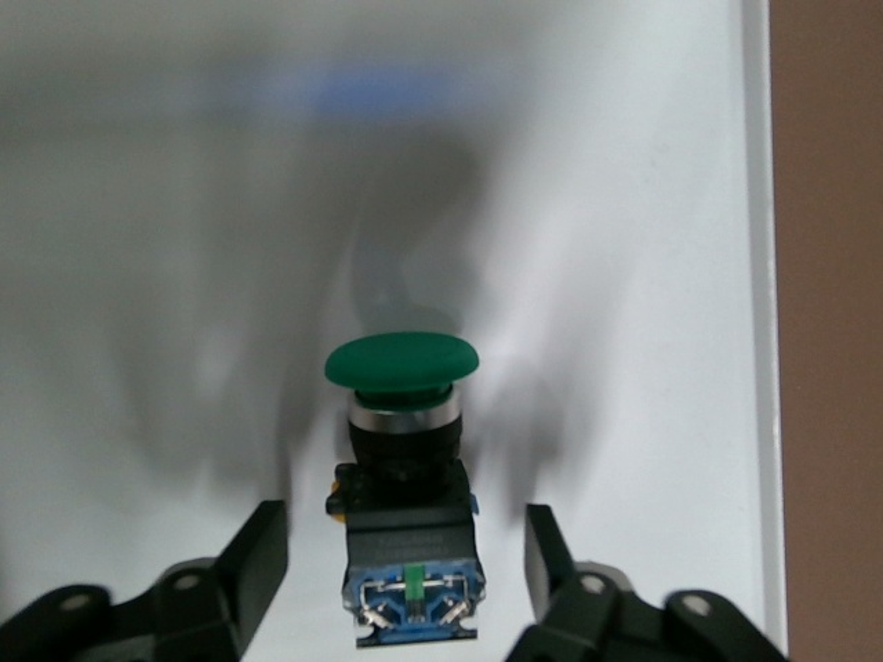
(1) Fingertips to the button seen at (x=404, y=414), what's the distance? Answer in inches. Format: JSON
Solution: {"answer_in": 2.3}
